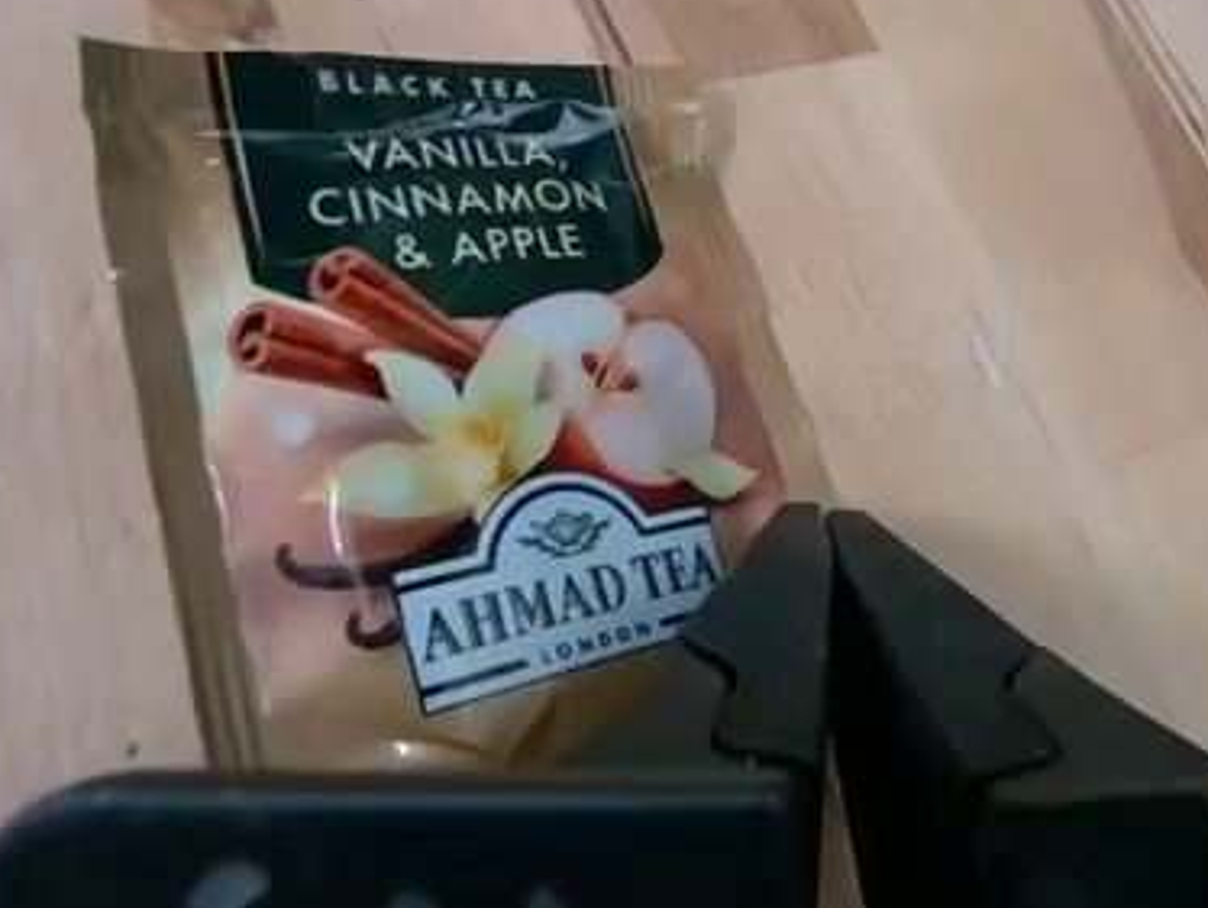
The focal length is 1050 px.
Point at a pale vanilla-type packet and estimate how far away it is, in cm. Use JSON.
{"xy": [460, 444], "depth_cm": 10.3}
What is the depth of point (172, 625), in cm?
9.1
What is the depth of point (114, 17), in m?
0.111
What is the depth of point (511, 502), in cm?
10.3
